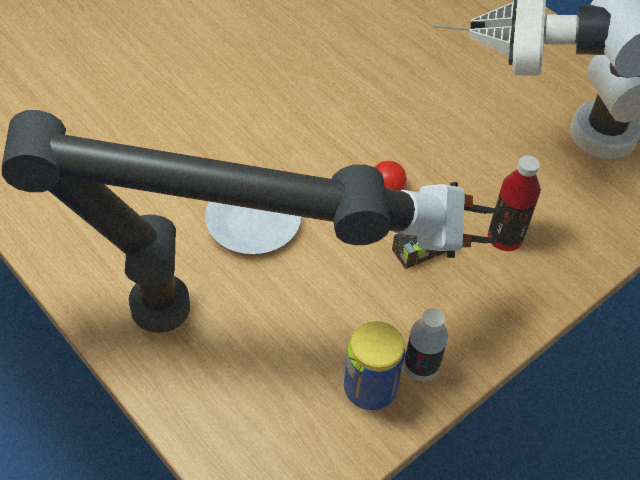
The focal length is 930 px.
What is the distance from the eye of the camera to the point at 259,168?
111.2cm

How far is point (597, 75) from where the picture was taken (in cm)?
155.1

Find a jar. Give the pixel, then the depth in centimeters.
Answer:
[374,365], 121.4 centimeters

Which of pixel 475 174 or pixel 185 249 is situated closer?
pixel 185 249

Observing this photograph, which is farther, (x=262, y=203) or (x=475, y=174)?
(x=475, y=174)

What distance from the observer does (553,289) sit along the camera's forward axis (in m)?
1.449

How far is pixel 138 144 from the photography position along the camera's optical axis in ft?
5.248

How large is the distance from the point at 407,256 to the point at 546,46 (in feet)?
2.026

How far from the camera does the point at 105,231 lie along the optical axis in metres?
1.202

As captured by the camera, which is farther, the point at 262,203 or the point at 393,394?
the point at 393,394

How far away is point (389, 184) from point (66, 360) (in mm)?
1008

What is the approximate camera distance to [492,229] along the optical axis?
4.849ft

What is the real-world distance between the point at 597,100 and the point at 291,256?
59.2 cm

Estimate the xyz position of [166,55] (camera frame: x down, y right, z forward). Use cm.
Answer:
(-34.4, -28.6, 173.9)

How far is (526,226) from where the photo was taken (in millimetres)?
1451

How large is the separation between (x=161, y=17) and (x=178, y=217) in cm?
50.0

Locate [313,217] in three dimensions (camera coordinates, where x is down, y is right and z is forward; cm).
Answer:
(-2.7, -0.8, 111.7)

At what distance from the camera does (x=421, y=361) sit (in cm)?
129.9
